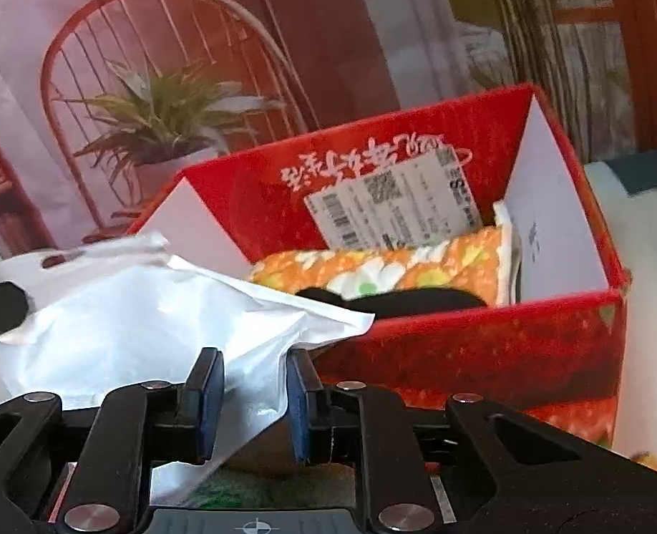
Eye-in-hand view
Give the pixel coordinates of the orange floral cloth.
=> (x=419, y=265)
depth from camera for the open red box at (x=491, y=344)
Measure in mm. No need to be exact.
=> 197
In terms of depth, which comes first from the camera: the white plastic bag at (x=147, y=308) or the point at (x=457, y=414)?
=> point at (x=457, y=414)
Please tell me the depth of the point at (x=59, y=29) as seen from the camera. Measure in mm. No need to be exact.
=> 629
